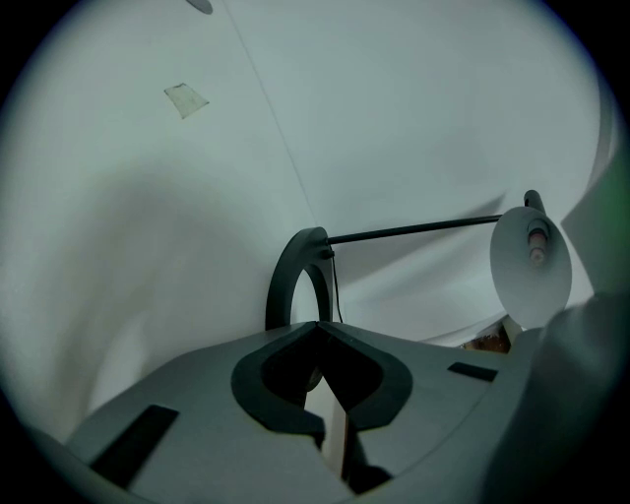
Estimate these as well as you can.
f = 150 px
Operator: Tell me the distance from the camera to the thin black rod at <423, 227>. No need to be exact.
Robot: That's 0.17m.
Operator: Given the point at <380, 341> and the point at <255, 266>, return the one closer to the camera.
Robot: The point at <380, 341>.
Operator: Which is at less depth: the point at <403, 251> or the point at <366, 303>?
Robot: That's the point at <403, 251>.
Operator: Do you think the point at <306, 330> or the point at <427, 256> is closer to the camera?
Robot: The point at <306, 330> is closer to the camera.
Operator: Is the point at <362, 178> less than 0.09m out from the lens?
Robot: no
